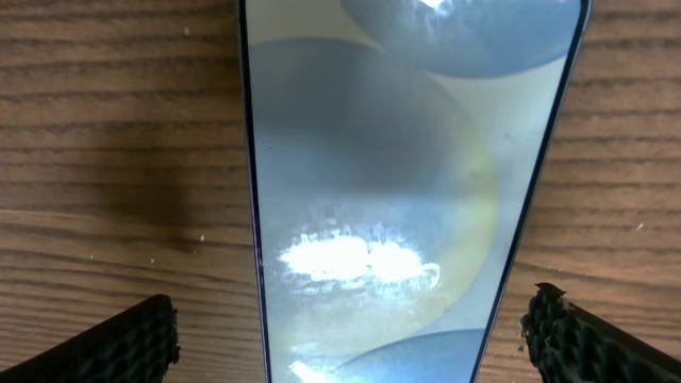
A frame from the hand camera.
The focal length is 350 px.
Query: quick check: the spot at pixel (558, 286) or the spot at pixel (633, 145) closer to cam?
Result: spot at pixel (633, 145)
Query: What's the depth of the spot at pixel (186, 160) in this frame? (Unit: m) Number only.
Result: 0.097
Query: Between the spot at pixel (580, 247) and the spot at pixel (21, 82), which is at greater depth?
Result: spot at pixel (580, 247)
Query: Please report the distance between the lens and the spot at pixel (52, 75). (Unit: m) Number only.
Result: 0.087
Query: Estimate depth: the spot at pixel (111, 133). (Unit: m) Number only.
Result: 0.093
